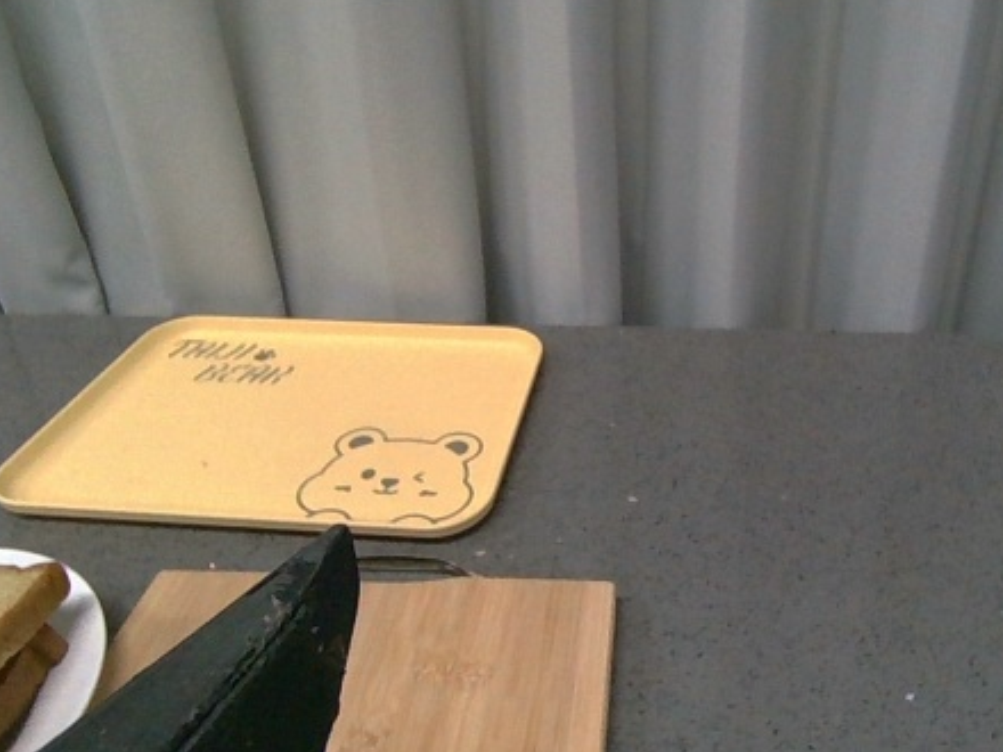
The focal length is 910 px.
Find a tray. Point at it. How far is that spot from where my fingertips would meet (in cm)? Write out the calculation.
Where the fingertips would meet: at (708, 550), depth ≈ 10.0 cm
Tray: at (274, 415), depth ≈ 62.5 cm
Forward = object depth − fingertip depth = 62.5 − 10.0 = 52.5 cm
Right of the fingertips ≈ -25.8 cm
Down from the fingertips ≈ 2.6 cm
Total distance = √(forward² + right² + down²) = √(52.5² + (-25.8)² + 2.6²) = 58.6 cm
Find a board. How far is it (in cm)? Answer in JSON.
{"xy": [457, 723], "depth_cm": 39.5}
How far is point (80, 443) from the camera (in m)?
0.600
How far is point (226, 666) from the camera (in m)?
0.075
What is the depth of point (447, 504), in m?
0.539
